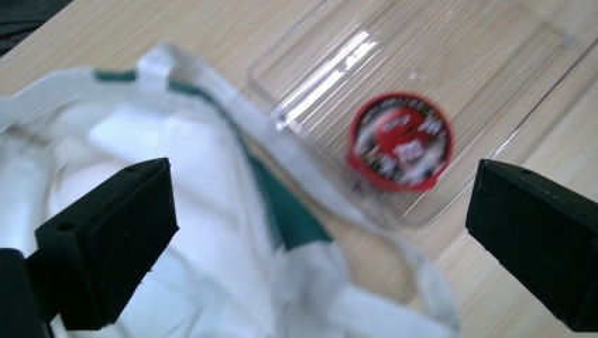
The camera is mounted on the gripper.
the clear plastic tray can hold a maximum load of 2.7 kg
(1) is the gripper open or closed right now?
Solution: open, with nothing between the fingers
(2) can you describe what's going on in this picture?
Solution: a gripper with two black fingers is hovering over a light wood-look surface. on the left there's a white fabric bag with green trim and a strap, and on the right a clear ribbed plastic tray with a small round red container in it. the picture is a bit blurry.
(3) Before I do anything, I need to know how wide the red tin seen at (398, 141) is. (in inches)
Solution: 2.8 inches
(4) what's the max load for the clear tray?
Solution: 2.7 kg
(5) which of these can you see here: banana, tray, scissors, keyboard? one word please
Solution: tray
